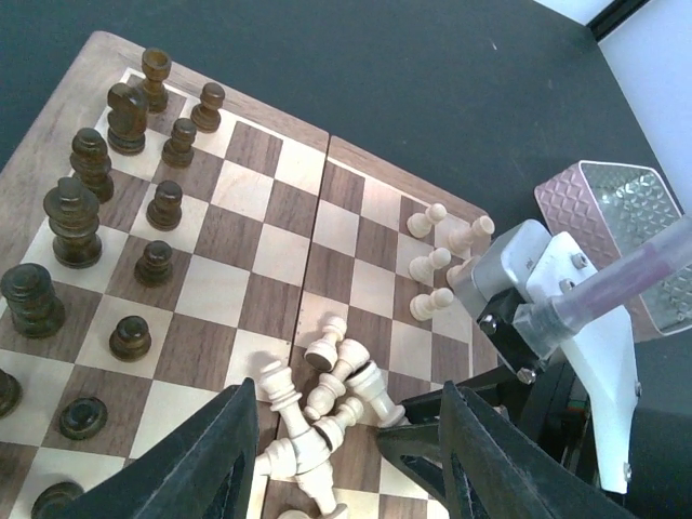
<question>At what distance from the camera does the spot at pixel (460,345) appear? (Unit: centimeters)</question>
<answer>about 26.9 centimeters</answer>
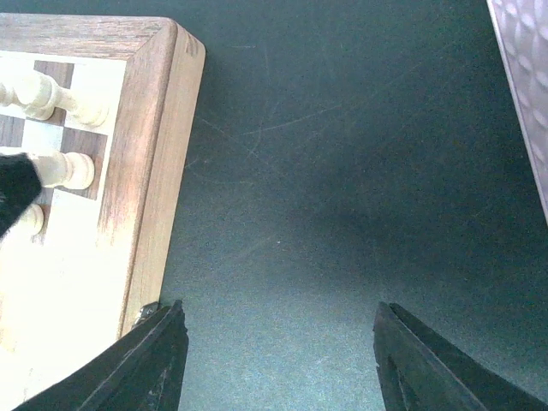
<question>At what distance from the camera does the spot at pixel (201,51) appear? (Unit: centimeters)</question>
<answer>about 15.6 centimeters</answer>
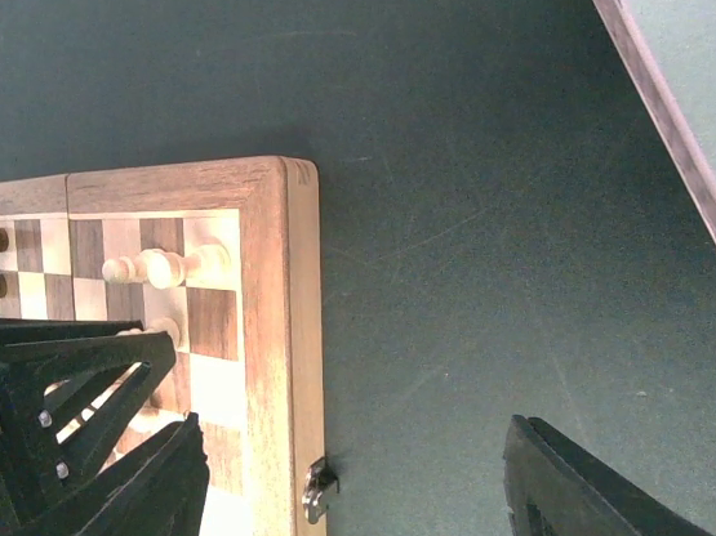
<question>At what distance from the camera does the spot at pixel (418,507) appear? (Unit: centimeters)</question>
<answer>about 20.2 centimeters</answer>
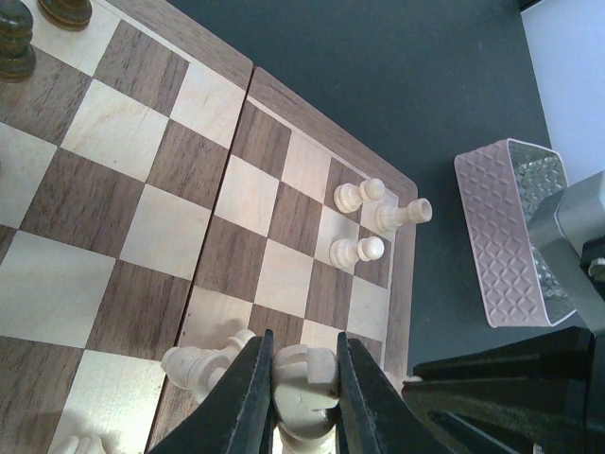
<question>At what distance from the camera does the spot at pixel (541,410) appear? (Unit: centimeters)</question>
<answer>about 12.0 centimeters</answer>
